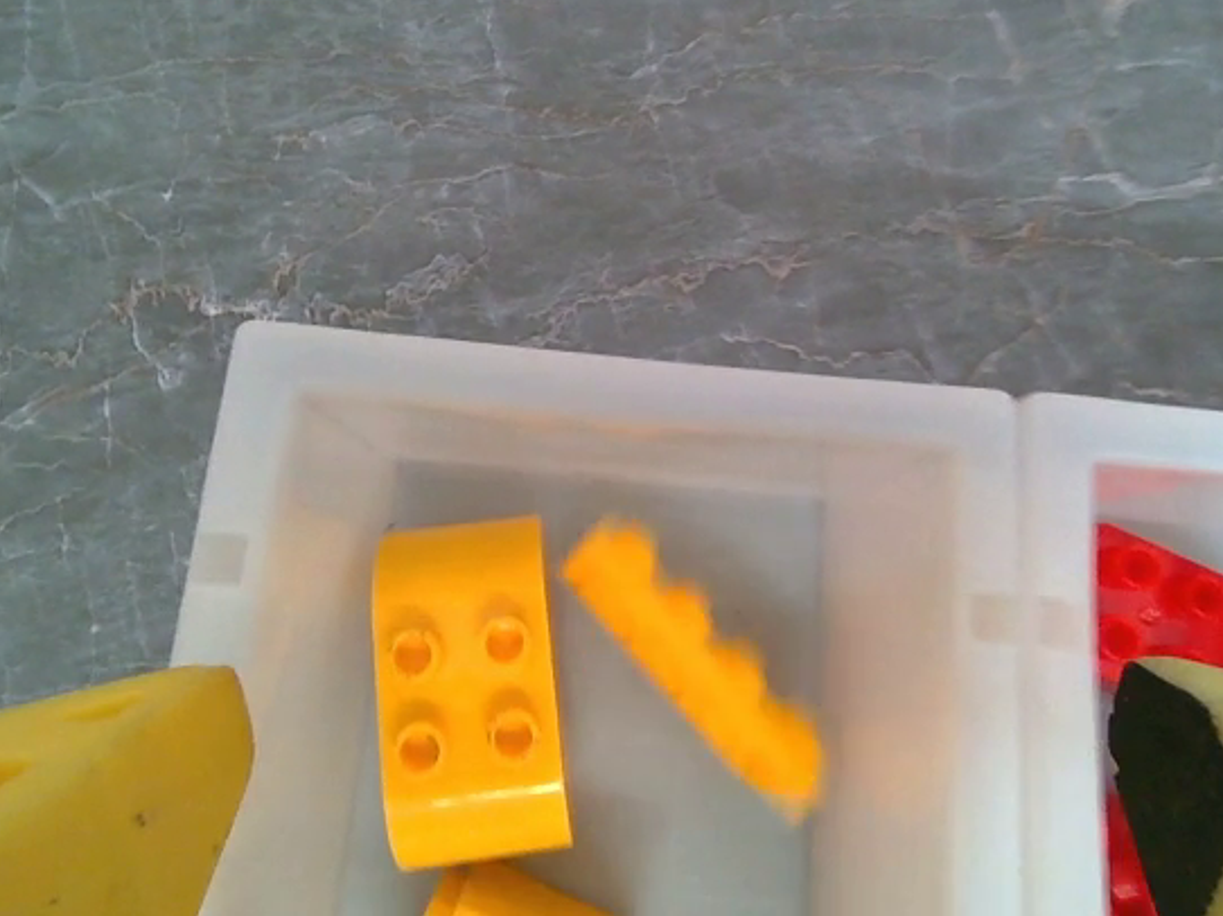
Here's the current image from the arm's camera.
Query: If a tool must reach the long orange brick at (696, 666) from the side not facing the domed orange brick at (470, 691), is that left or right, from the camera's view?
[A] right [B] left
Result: A
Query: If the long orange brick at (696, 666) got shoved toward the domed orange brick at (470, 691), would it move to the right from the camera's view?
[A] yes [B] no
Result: B
